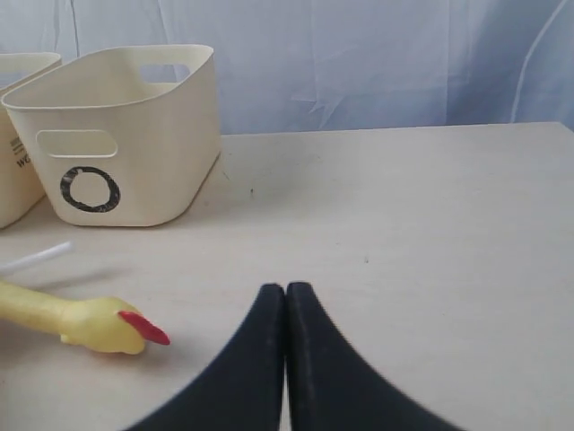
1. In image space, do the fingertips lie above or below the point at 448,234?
below
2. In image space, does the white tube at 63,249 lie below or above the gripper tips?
above
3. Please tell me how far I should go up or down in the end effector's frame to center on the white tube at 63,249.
down by 118 mm
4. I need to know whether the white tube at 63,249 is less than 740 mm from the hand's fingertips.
yes
